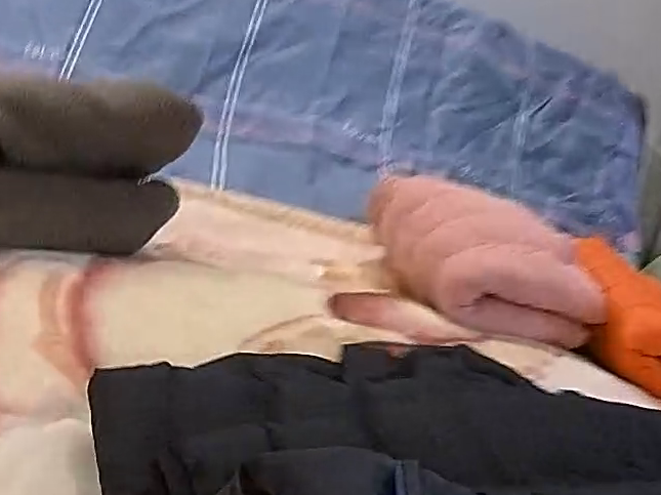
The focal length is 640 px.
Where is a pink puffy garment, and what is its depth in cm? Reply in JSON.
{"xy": [465, 250], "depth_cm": 67.1}
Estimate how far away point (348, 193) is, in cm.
114.7
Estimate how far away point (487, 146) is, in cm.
129.6
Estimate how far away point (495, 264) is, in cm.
64.9
